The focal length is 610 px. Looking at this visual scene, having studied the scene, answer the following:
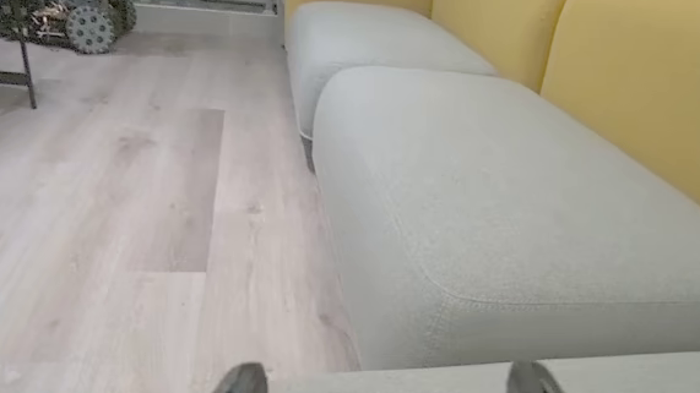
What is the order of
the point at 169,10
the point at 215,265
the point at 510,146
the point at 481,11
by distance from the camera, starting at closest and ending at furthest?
the point at 510,146
the point at 215,265
the point at 481,11
the point at 169,10

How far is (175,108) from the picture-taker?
2.310 meters

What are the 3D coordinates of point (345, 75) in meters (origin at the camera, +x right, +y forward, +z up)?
(-0.010, 1.536, 0.287)

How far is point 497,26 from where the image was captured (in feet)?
6.452

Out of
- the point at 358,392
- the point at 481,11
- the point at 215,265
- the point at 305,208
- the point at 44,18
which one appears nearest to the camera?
the point at 358,392

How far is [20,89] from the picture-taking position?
234.2cm

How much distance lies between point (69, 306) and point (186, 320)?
225 millimetres

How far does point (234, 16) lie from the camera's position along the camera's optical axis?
3506mm

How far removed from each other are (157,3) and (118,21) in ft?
1.654

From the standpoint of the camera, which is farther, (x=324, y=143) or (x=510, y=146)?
(x=324, y=143)

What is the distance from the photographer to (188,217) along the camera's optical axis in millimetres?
1538

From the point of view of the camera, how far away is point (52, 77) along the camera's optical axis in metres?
2.530

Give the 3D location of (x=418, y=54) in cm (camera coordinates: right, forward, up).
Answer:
(19.4, 177.2, 39.0)

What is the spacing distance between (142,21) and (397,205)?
2.993 m

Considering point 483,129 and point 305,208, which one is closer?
point 483,129

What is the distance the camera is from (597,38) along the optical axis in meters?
1.445

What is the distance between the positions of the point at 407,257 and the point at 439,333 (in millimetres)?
126

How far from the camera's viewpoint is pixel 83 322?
112.2 centimetres

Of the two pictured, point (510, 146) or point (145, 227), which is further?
point (145, 227)

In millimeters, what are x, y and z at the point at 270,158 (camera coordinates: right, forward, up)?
(-242, 1922, 109)

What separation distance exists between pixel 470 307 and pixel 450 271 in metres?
0.063

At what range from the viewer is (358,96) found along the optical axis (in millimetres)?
1356

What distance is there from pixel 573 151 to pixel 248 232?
0.768 meters
